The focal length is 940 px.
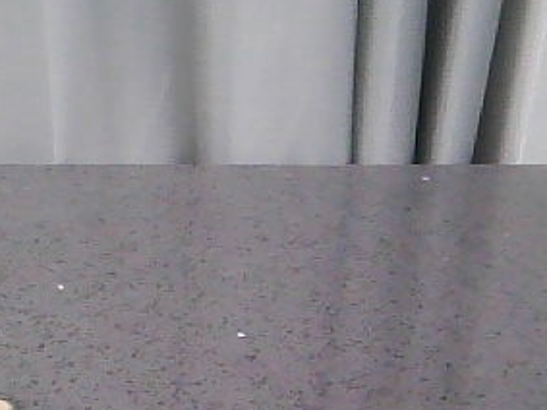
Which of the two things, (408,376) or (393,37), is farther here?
(393,37)

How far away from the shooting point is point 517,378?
49.9cm

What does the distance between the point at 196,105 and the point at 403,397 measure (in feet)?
1.086

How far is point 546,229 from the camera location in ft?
2.169

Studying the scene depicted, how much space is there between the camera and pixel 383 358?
1.673 feet

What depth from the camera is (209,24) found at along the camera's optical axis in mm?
701

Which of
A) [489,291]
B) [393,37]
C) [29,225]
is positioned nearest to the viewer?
[489,291]

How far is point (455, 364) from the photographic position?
50.8 centimetres

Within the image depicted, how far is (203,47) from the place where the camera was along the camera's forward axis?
27.94 inches

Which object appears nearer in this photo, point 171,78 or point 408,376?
point 408,376

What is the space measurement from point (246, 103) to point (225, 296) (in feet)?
0.709

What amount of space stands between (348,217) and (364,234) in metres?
0.027

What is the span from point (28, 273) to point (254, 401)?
184 mm

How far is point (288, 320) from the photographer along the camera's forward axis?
539mm

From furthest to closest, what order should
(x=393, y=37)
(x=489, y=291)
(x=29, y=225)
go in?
(x=393, y=37)
(x=29, y=225)
(x=489, y=291)

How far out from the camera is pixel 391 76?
720 mm

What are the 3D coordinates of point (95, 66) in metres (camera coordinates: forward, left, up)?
(0.703, 0.133, 0.103)

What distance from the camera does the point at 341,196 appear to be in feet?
2.283

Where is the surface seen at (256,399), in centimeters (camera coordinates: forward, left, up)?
(47.0, 0.9, -9.7)

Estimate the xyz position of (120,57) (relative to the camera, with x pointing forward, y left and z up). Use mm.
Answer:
(701, 113, 110)

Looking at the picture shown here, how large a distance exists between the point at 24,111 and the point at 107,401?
1.098 feet

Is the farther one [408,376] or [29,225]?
[29,225]

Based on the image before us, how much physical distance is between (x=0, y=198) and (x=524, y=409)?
0.386 m
